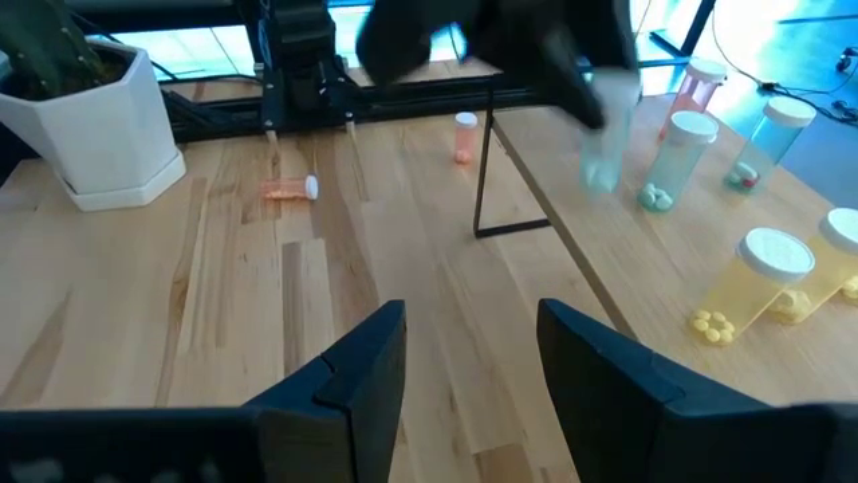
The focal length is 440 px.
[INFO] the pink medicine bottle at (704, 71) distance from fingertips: 30.4cm.
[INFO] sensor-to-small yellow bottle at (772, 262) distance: 17.8cm.
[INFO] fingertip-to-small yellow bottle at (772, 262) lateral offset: Right by 12.8cm.
